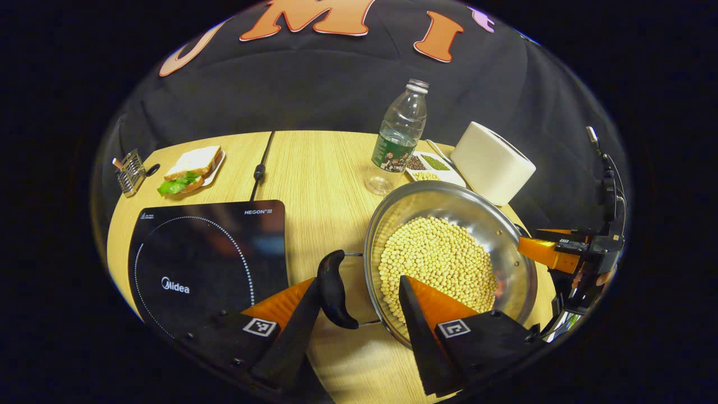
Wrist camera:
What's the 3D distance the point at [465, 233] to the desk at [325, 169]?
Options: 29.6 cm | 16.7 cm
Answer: 29.6 cm
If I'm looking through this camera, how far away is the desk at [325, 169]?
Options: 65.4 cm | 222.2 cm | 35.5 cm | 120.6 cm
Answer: 35.5 cm
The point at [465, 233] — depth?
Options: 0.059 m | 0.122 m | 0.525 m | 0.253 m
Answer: 0.253 m
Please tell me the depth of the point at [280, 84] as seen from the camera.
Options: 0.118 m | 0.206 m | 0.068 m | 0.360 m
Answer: 0.360 m
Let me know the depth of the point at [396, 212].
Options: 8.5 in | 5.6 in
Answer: 8.5 in
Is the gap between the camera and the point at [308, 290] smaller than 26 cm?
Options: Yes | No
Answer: Yes
